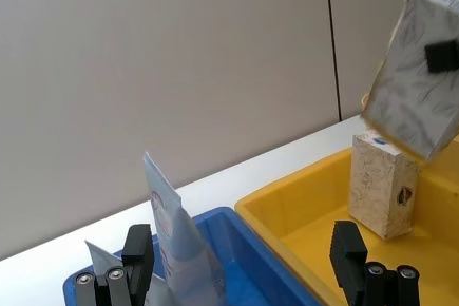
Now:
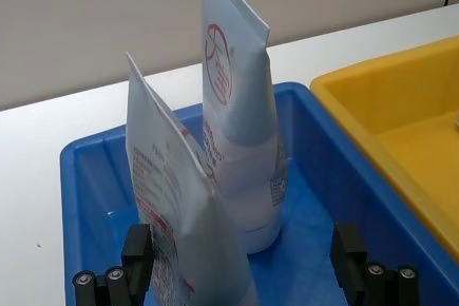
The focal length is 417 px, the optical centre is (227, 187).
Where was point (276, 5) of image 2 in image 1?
[210, 144]
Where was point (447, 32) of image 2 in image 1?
[342, 141]
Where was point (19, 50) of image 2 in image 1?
[18, 210]
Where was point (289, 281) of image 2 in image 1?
out of view
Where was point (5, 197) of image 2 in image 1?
out of view
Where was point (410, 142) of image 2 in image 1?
[318, 232]
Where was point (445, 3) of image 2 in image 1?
[339, 119]
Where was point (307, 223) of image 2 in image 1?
[250, 305]
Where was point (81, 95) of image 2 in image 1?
[68, 236]
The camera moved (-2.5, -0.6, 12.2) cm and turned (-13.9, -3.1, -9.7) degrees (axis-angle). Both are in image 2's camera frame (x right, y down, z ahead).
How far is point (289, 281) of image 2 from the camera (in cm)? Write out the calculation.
In image 1: out of view, so can't triangulate
Estimated depth ~ 26.6 cm
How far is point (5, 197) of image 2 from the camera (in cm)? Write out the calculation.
In image 1: out of view, so can't triangulate
Estimated depth ~ 34.6 cm
